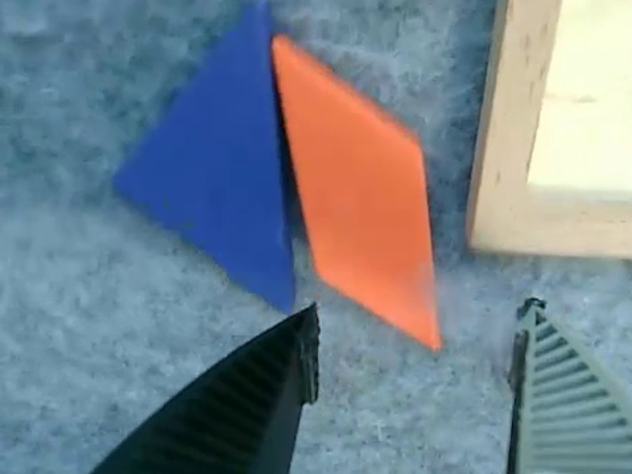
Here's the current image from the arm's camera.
For the dark-blue triangle at column 217, row 170 and the point at column 205, row 420, whose distance to the camera is larger?
Answer: The dark-blue triangle at column 217, row 170 is further.
From the camera, how far is the point at column 595, row 126?
Answer: Its depth is about 114 millimetres.
Which sits closer to the camera, the point at column 27, row 457 or the point at column 500, row 219, in this frame?
Answer: The point at column 500, row 219 is in front.
Given the point at column 496, row 458 and the point at column 259, row 50, return the one farther from the camera.
Answer: The farther one is the point at column 496, row 458.
Let me know the depth of the point at column 531, row 103.
Answer: It's 109 millimetres away.
distance from the dark-blue triangle at column 217, row 170 to the point at column 595, row 126?
Answer: The distance is about 75 millimetres.
